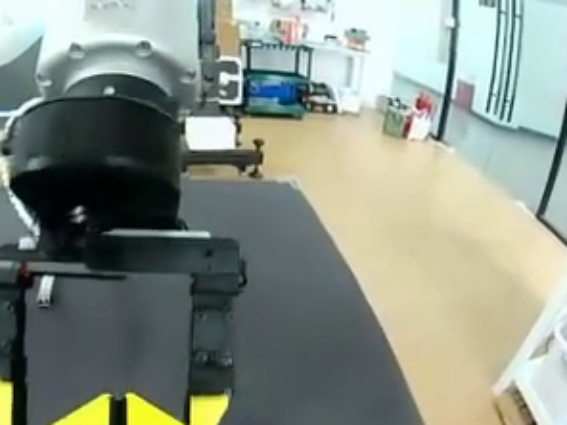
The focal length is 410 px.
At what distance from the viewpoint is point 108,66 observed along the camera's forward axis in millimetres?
182

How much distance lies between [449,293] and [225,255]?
6.168 ft

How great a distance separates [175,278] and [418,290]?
1.581m

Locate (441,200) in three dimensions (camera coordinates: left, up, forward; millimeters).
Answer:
(-1152, 109, 2748)

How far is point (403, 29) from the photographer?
433.5 centimetres

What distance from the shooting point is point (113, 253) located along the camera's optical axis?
0.175 metres

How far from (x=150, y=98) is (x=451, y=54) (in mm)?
4393

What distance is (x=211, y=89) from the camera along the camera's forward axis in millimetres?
2240

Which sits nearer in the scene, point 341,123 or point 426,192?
point 426,192

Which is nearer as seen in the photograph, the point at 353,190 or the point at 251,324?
the point at 251,324

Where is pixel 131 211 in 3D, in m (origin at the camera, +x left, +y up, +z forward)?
(0.061, 0.001, 0.155)

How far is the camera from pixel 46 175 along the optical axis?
118mm

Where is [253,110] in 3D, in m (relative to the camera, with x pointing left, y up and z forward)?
(0.237, 0.945, 3.697)

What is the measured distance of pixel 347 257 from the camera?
193.8 centimetres

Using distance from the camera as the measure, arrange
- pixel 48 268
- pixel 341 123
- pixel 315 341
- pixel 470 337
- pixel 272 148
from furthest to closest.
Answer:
pixel 341 123, pixel 272 148, pixel 470 337, pixel 315 341, pixel 48 268

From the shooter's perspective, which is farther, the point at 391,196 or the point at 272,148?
the point at 272,148

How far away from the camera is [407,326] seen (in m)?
1.585

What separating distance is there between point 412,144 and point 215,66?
7.442 feet

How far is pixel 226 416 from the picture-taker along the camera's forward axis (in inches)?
12.14

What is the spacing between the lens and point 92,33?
0.175 m

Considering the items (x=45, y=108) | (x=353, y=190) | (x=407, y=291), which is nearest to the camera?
(x=45, y=108)

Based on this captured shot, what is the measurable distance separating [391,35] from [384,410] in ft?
15.597

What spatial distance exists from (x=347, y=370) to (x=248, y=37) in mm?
3947
